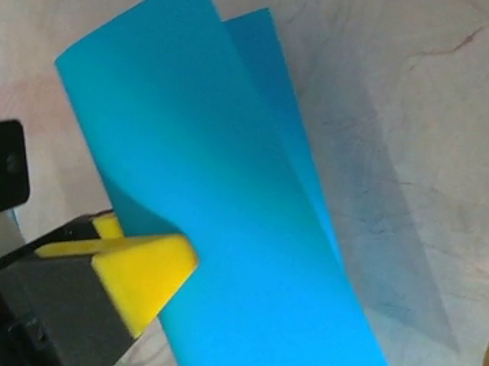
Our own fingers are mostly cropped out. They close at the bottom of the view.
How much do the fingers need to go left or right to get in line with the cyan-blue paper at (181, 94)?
Left by 0.015m

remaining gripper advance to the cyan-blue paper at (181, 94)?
0.124m

